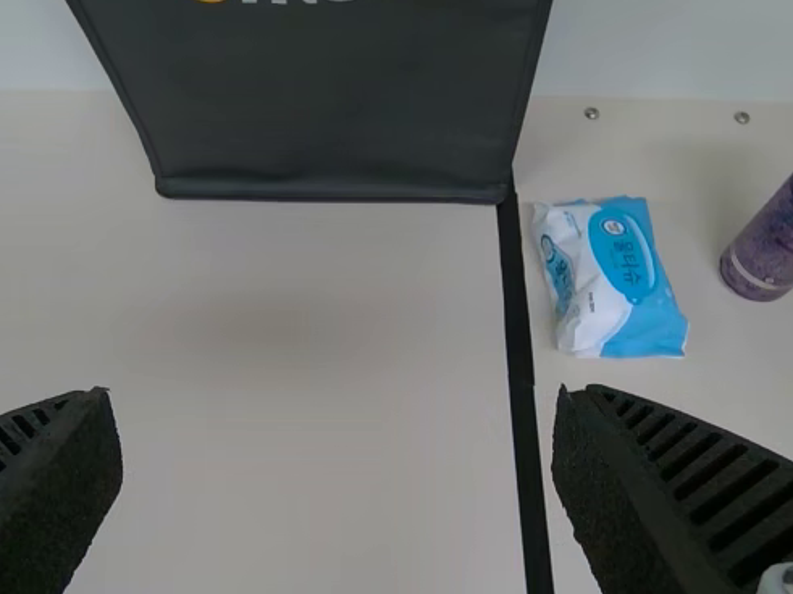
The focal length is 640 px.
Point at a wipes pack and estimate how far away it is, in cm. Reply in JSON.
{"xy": [614, 283], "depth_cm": 44.3}
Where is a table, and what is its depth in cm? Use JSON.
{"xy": [301, 589], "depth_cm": 40.6}
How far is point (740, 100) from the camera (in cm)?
60.0
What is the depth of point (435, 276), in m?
0.51
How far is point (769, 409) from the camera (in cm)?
46.4
